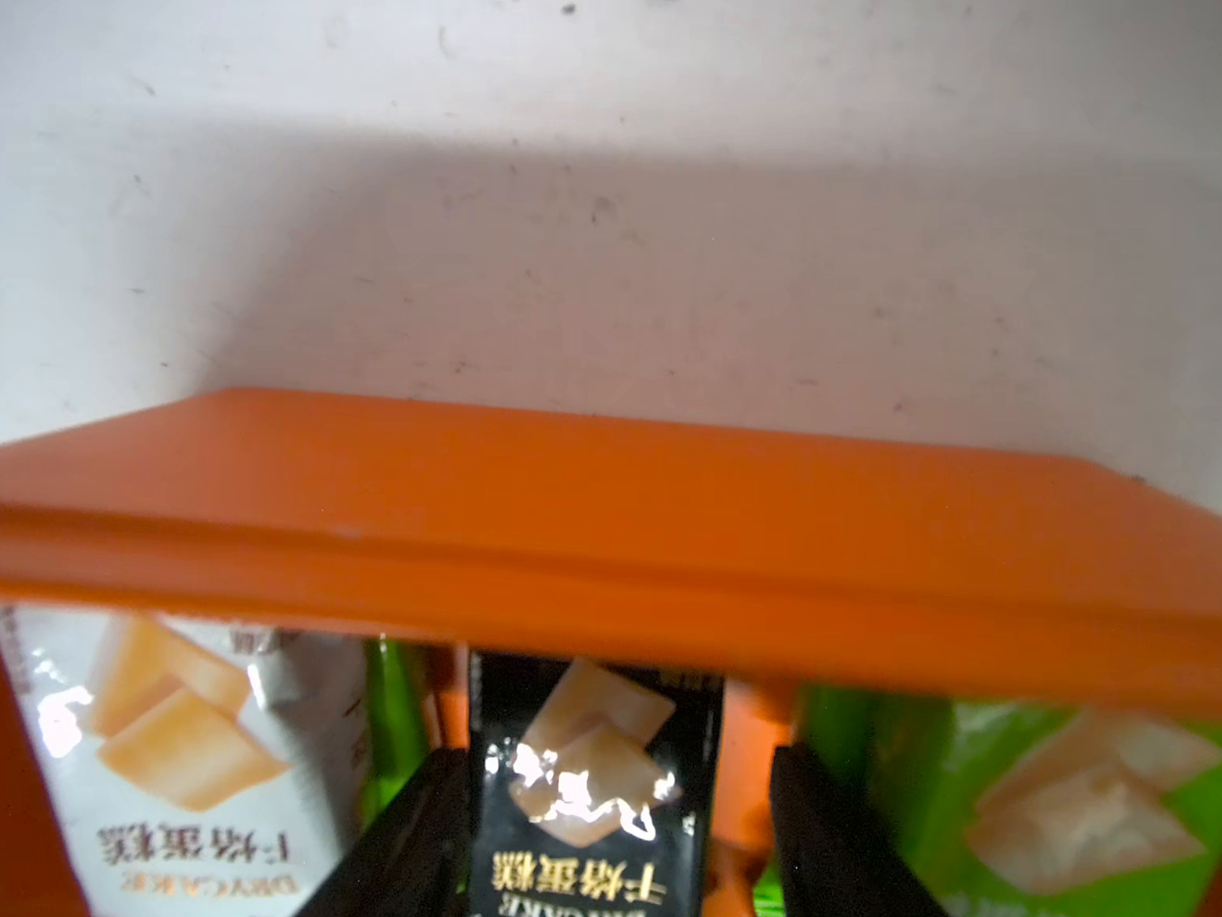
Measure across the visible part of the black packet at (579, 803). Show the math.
Physical span ≈ 3.9 cm
Endpoints: (472, 801), (711, 806)
Apparent span = √((711 - 472)² + (806 - 801)²) = 239 px
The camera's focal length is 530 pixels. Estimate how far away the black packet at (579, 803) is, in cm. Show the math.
Distance = focal length × physical span / apparent span = 530 × 3.9 / 239 = 8.6 cm
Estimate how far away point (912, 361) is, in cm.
8.7
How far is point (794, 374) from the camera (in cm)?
8.9
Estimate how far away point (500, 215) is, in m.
0.084
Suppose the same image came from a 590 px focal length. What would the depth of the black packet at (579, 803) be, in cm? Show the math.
Distance = focal length × physical span / apparent span = 590 × 3.9 / 239 = 9.6 cm
